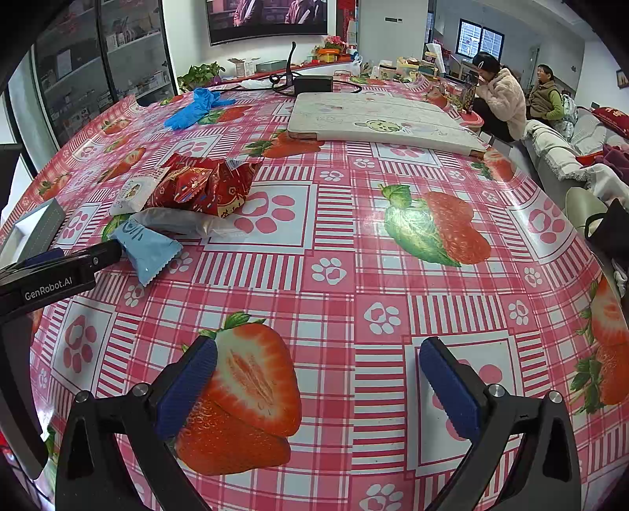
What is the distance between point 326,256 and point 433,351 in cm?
8.1

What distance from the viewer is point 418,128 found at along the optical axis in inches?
9.50

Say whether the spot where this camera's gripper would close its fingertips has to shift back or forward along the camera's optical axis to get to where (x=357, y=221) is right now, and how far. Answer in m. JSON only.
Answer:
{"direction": "forward", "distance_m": 0.031}

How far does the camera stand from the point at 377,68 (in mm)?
1027

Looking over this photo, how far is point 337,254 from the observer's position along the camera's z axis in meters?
0.145

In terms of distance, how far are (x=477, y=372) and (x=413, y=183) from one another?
15.6 centimetres

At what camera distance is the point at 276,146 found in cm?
22.7

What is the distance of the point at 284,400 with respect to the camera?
99 mm

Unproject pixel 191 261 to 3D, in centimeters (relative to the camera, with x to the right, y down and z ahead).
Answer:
(-8.2, -0.6, 14.4)

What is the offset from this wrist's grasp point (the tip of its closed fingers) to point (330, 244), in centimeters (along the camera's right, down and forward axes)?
(0.7, -5.2, 2.1)

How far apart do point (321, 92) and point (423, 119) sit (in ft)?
0.599

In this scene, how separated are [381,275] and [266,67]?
8.484 ft

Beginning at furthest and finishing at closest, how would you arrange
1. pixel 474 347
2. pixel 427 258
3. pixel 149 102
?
pixel 149 102 > pixel 427 258 > pixel 474 347

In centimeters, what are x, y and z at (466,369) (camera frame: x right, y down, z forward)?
(5.8, 3.8, 7.5)

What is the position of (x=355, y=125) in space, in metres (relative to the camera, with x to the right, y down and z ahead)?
(0.043, -0.161, 0.234)

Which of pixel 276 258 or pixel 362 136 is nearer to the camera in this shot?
pixel 276 258

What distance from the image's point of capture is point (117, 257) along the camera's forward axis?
0.453 feet

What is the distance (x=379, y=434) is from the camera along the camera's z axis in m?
0.089

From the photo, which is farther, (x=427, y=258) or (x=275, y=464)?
(x=427, y=258)

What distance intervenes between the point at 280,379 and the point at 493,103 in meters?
1.856

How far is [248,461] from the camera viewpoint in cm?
8.1

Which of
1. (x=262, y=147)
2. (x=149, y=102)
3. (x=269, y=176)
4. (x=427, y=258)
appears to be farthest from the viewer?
(x=149, y=102)

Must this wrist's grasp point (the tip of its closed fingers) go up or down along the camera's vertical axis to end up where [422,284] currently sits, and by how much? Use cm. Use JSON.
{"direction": "up", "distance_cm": 2.8}

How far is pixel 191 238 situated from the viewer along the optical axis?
155 millimetres

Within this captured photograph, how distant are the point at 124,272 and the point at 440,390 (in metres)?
0.208

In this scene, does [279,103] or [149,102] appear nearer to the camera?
[279,103]

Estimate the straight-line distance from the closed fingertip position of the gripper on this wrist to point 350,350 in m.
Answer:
0.022
